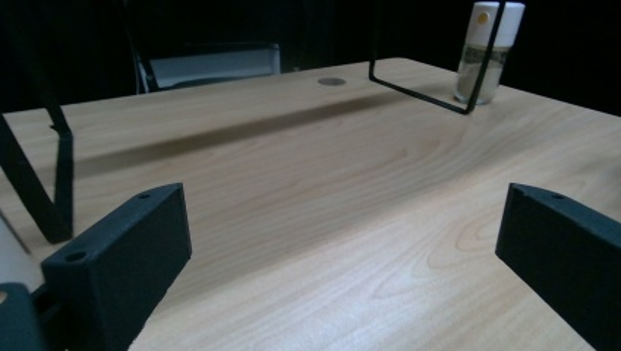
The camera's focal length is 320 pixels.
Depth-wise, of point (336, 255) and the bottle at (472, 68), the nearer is point (336, 255).
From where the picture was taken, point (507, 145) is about 27.9 cm away.
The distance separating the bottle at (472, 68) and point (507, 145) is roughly 11.0 cm.
